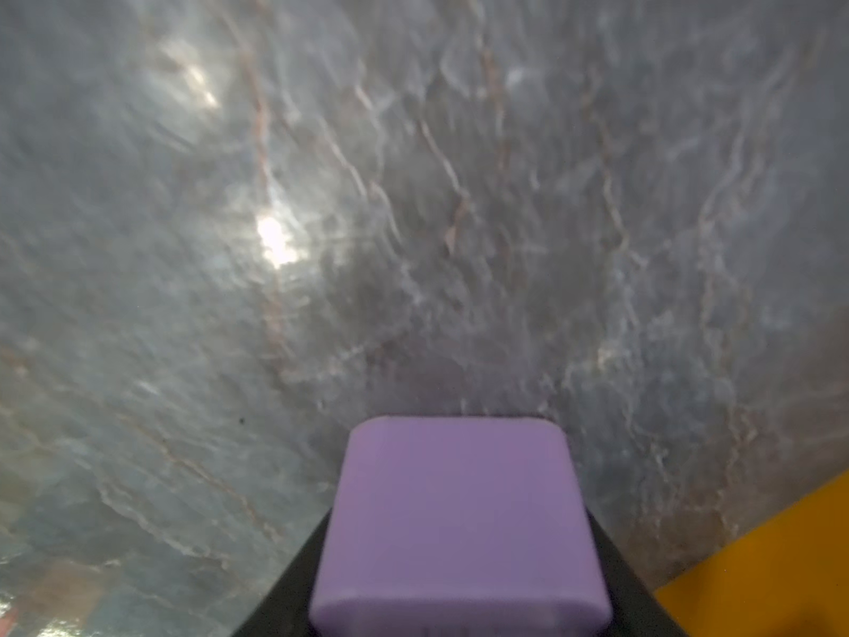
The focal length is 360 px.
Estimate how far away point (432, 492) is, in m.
0.068
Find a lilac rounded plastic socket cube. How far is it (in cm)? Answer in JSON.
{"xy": [459, 549], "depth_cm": 6.1}
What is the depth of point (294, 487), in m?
0.091
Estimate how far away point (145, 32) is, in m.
0.041
